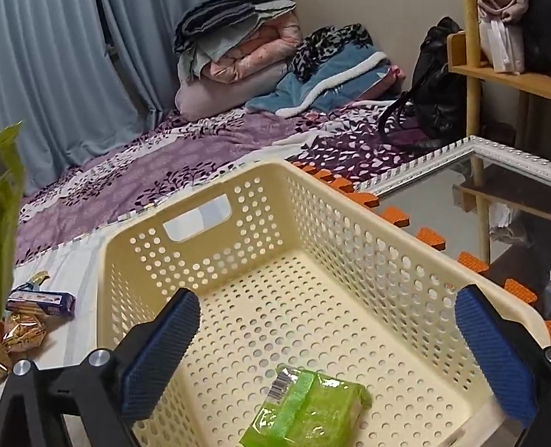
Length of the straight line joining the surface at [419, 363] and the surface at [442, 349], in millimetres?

39 millimetres

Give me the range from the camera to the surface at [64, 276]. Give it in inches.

19.0 inches

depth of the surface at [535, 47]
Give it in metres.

0.352 metres

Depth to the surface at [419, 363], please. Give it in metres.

0.198 metres

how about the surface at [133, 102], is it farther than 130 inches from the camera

no

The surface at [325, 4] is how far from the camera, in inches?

48.6 inches

